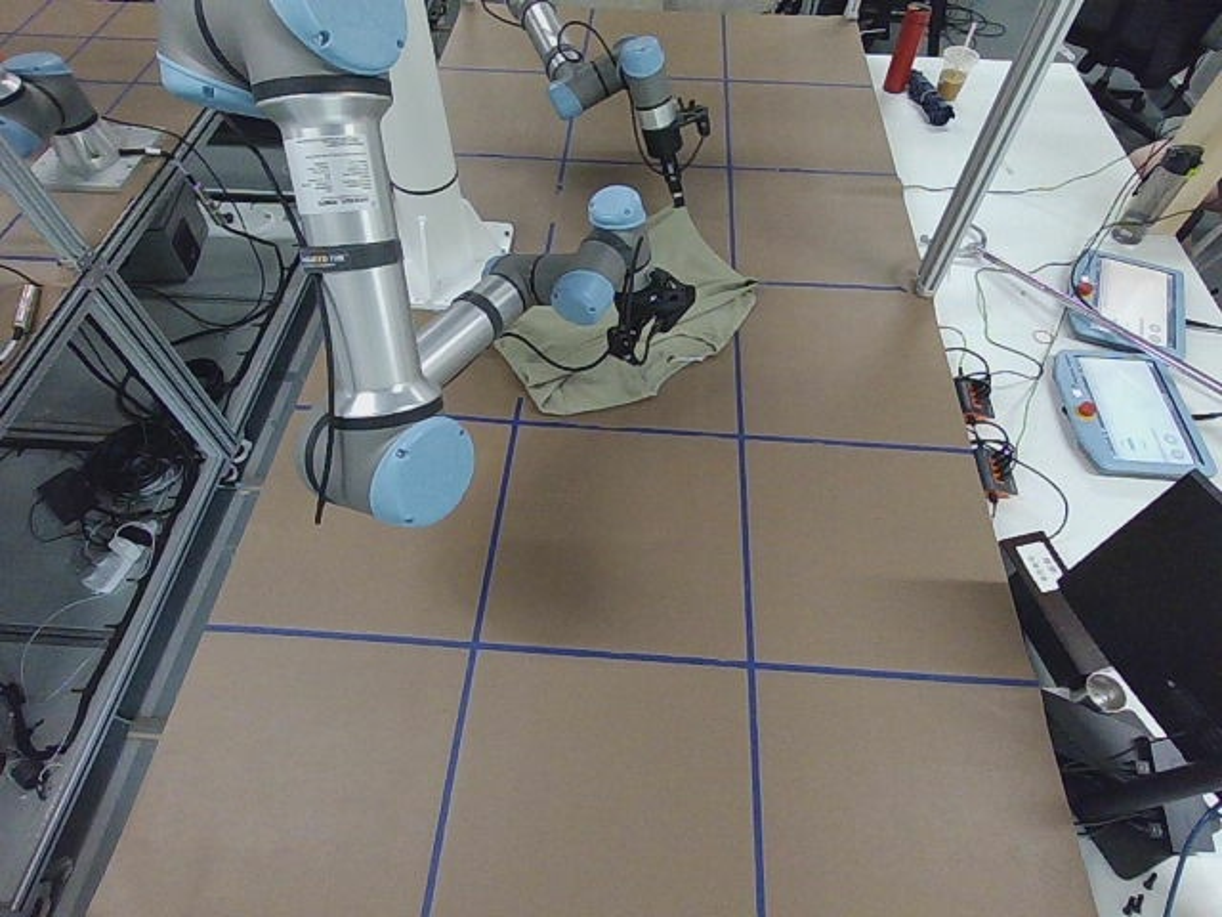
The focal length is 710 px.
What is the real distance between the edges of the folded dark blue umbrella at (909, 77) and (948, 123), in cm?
20.5
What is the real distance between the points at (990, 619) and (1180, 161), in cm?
122.1
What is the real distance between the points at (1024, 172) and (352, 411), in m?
1.929
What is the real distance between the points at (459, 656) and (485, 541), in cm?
18.5
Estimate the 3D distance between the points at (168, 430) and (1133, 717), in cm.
230.6
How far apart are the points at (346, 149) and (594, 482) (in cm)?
68.3
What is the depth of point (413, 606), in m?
1.055
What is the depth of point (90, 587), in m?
1.838
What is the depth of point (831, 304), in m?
1.429
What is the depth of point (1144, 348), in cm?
145.9
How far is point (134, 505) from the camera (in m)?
1.960
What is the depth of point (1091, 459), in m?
1.314
